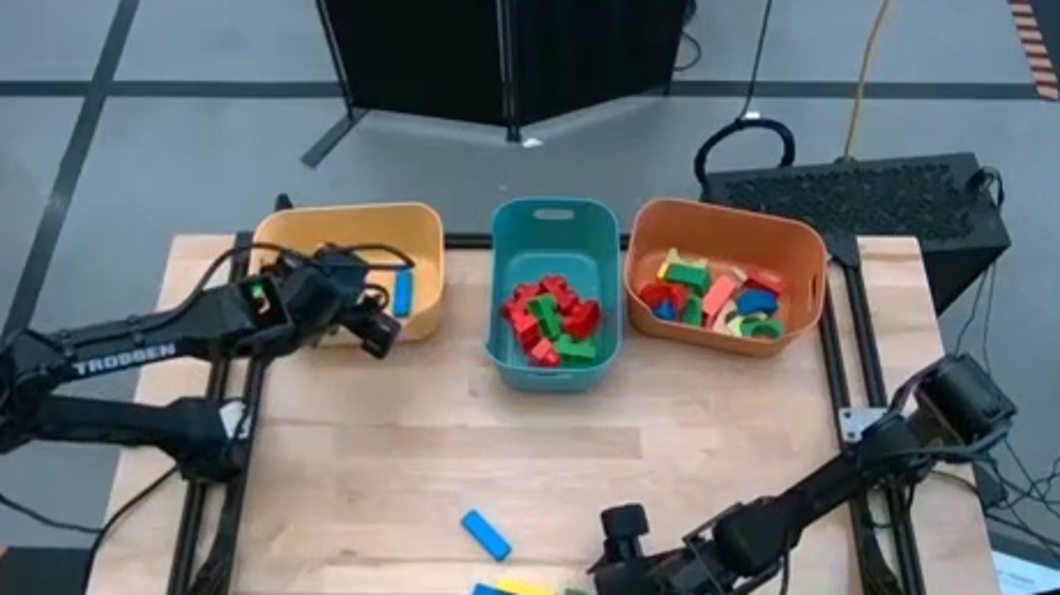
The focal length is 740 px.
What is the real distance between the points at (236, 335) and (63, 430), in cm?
21.2
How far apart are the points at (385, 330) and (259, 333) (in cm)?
17.3
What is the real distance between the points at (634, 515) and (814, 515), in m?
0.245
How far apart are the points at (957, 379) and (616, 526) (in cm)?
40.2
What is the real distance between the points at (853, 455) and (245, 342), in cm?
60.8
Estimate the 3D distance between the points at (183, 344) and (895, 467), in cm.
69.2
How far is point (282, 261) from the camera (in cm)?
91.7
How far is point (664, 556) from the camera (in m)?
0.836
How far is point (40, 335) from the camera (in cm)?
69.0
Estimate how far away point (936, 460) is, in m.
0.665
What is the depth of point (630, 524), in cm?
88.6
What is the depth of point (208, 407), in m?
0.930
